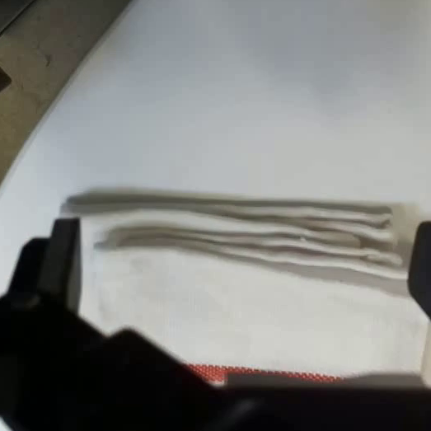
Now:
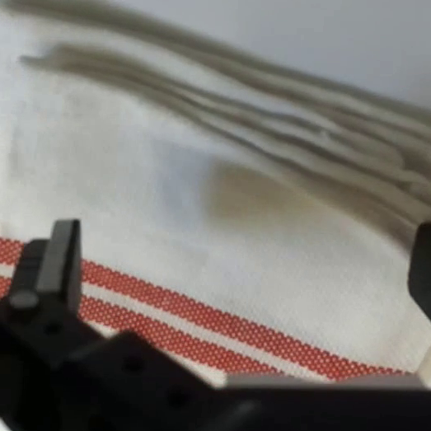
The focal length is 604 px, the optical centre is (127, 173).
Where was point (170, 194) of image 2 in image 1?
[214, 302]
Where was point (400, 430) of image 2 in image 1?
on the gripper
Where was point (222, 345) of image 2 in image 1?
hidden
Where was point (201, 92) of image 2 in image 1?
[216, 233]
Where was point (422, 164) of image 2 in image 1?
[371, 240]
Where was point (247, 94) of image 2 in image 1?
[246, 227]
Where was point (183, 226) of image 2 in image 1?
[228, 321]
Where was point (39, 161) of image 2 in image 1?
[118, 305]
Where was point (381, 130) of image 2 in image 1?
[338, 226]
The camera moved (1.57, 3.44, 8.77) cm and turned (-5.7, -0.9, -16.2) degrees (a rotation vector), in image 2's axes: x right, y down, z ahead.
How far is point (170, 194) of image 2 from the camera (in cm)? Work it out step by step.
In image 1: (214, 302)
Lens distortion: small
Corrected for the turn = (214, 302) rotated by (5.7, 0.9, 16.2) degrees = (191, 261)
Parallax in y = 261 − 194 = 67 px
Pixels from centre = 261 − 173 = 88 px
Depth = (focal length × move down − pixels from centre × move ahead) ÷ parallax = (604 × 3.44 − 88 × 8.77) ÷ 67 = (2077.76 − 771.76) ÷ 67 = 1306 ÷ 67 = 19.5 cm
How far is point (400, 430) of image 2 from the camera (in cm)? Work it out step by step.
In image 1: it moves with the camera, so can't triangulate
Depth ≈ 8.7 cm
